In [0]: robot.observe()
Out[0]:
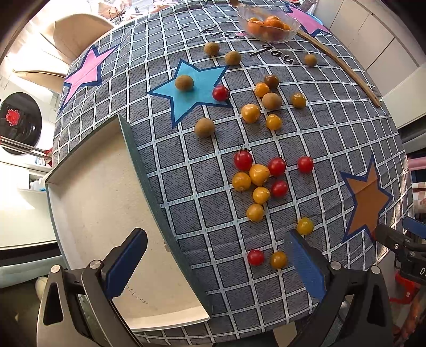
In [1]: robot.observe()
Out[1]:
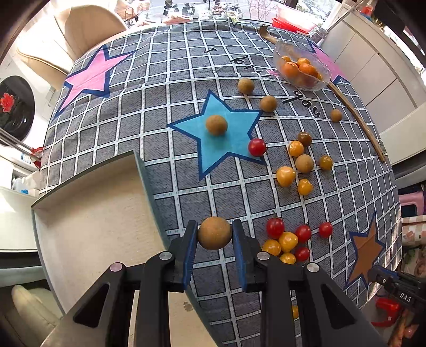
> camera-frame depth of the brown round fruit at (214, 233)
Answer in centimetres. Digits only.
10.7
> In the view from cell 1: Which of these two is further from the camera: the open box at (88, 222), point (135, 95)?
point (135, 95)
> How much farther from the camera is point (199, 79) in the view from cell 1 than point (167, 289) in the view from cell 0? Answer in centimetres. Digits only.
3.9
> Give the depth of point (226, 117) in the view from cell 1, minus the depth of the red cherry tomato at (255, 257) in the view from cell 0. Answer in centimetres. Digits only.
4.4
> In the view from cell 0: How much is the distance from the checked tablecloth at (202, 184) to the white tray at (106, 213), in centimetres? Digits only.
15.1
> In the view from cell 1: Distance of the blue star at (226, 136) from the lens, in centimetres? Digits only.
21.0
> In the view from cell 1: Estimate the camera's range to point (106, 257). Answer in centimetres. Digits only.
15.7
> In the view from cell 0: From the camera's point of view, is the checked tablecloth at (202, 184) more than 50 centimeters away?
no
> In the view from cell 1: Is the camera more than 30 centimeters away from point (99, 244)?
no
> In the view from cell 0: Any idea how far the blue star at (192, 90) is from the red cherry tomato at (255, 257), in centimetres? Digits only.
24.3
